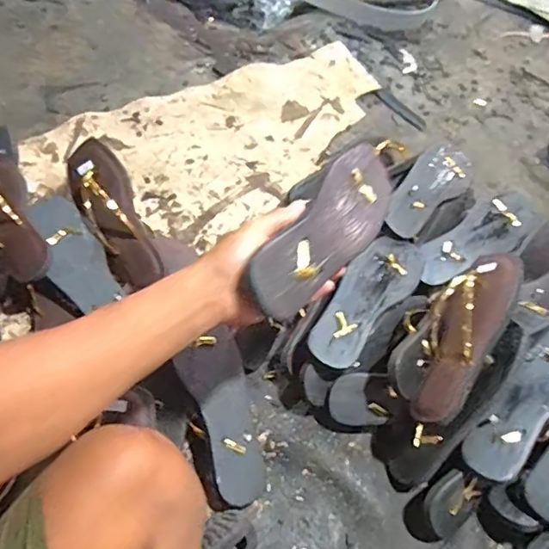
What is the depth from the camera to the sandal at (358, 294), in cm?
69.2
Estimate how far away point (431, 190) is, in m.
0.785
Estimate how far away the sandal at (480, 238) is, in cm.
77.4
